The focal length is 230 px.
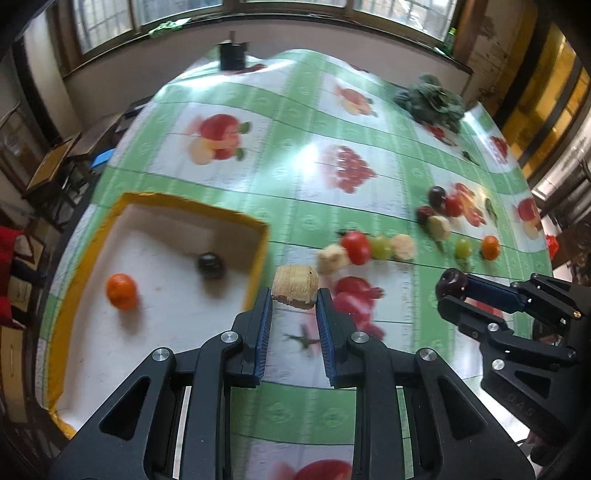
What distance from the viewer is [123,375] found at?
0.15 meters

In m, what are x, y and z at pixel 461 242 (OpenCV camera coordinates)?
(0.212, 0.001, 0.231)

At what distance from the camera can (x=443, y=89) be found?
0.35 meters

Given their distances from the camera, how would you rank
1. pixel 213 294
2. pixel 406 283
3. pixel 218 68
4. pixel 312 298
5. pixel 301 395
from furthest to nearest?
1. pixel 218 68
2. pixel 406 283
3. pixel 213 294
4. pixel 301 395
5. pixel 312 298

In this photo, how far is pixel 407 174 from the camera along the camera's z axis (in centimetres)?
30.0

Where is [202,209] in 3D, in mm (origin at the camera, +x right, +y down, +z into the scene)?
(-84, -30, 200)

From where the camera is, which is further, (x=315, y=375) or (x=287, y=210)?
(x=287, y=210)

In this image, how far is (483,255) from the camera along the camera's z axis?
0.24 meters

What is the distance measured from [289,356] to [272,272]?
81mm

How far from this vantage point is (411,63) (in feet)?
2.76

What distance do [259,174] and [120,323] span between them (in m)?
0.24

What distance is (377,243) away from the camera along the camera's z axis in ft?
0.72

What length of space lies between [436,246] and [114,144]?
66.41 inches

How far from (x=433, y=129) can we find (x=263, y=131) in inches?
14.77

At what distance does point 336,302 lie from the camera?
0.682 ft

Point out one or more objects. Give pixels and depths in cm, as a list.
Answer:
- pale fruit chunk [295,290]: 11.3 cm
- orange fruit [121,291]: 16.2 cm
- yellow-rimmed tray [260,251]: 18.3 cm
- dark cherry [451,284]: 12.9 cm
- dark round fruit [211,265]: 19.3 cm
- green fruit-print tablecloth [295,184]: 27.2 cm

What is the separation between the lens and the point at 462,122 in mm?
432

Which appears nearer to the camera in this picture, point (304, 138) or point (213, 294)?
point (213, 294)
